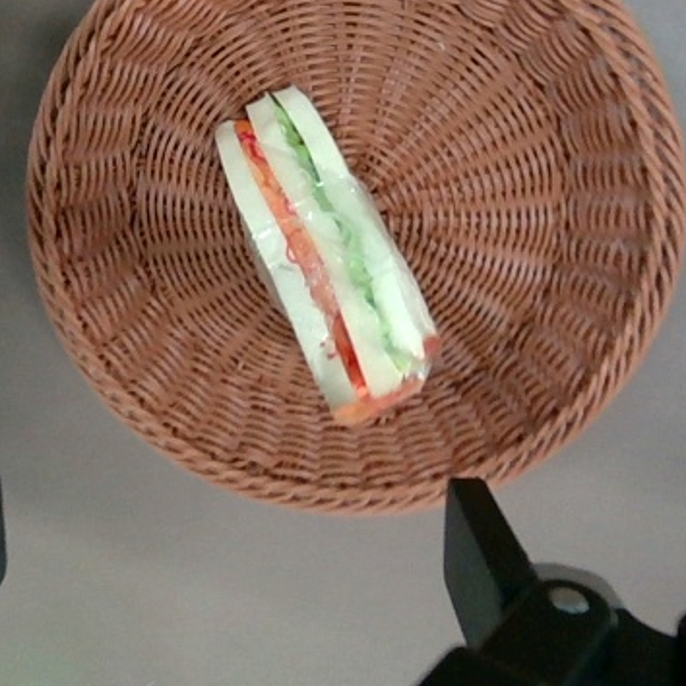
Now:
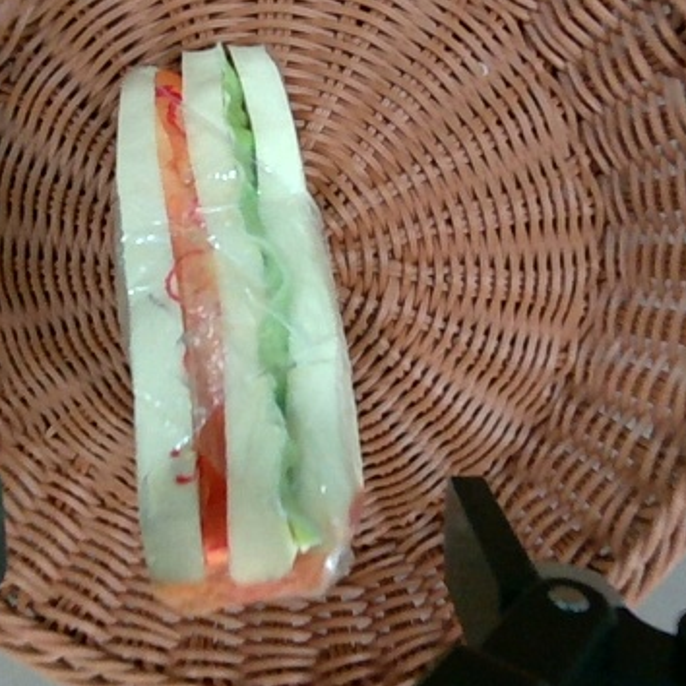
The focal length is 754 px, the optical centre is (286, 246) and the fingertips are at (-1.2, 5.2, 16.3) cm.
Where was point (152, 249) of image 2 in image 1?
[271, 238]
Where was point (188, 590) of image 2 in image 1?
[353, 405]
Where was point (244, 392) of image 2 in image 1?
[348, 301]
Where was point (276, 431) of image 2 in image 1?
[371, 316]
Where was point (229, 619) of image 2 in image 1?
[387, 430]
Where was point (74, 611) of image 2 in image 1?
[293, 466]
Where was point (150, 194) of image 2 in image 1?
[258, 205]
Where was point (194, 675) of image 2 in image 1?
[378, 483]
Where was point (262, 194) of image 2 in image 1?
[324, 184]
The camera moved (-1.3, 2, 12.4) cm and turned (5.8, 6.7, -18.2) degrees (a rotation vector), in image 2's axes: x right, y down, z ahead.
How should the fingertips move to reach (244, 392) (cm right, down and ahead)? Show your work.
In image 1: (348, 301)
Lens distortion: small, but the shift is too small to rely on once the turn is undone
Estimated depth ≈ 16.3 cm
Right of the camera = (x - centre x) × depth / focal length = (244 - 286) × 16.3 / 754 = -0.9 cm
Down from the camera = (y - centre y) × depth / focal length = (392 - 246) × 16.3 / 754 = 3.2 cm
Offset = (right, down, depth) - fingertips = (-0.9, 3.2, 16.3) - (-1.2, 5.2, 16.3) = (0.3, -2.0, 0.0) cm
Between the fingers? no
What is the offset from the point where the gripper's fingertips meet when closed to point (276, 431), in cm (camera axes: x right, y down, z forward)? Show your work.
In image 1: (371, 316)
Lens distortion: small
Corrected for the turn = (371, 316) rotated by (-5.8, -6.7, 18.2) degrees = (246, 402)
Shift in x = 246 - 276 = -30 px
Pixels from centre = 246 - 286 = -40 px
Depth = (focal length × move right - pixels from centre × move ahead) / shift = (754 × (-1.3) - (-40) × 12.4) / (-30) = (-980.2 - (-496)) / (-30) = -484.2 / (-30) = 16.1 cm
Right of the camera = (x - centre x) × depth / focal length = (276 - 286) × 16.1 / 754 = -0.2 cm
Down from the camera = (y - centre y) × depth / focal length = (431 - 246) × 16.1 / 754 = 4.0 cm
Offset = (right, down, depth) - fingertips = (-0.2, 4.0, 16.1) - (-1.2, 5.2, 16.3) = (1.0, -1.2, -0.2) cm
Between the fingers? maybe
